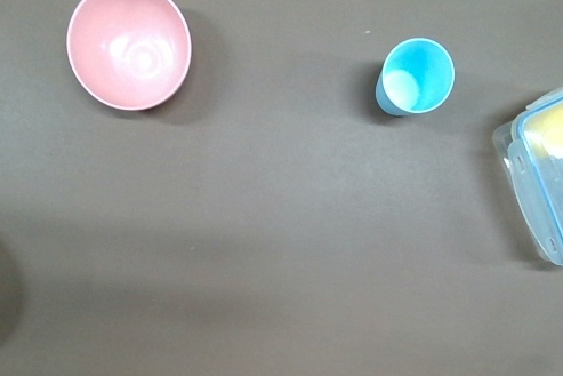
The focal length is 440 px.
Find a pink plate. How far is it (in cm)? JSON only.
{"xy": [129, 40], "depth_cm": 50.9}
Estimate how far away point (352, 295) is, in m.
0.569
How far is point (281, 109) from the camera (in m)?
0.538
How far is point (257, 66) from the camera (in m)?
0.531
